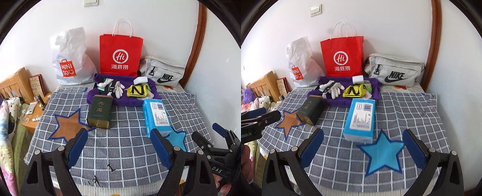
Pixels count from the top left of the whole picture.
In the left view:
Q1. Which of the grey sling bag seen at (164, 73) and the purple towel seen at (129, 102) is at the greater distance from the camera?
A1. The grey sling bag.

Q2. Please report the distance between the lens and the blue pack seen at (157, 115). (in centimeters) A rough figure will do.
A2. 33 centimeters.

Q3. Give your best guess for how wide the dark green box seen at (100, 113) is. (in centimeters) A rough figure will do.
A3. 8 centimeters.

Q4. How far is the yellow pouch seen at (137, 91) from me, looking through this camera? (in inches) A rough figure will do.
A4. 18 inches.

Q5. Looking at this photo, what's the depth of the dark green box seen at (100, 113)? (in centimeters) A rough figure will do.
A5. 31 centimeters.

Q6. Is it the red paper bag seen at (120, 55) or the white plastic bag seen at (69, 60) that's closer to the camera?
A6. The white plastic bag.

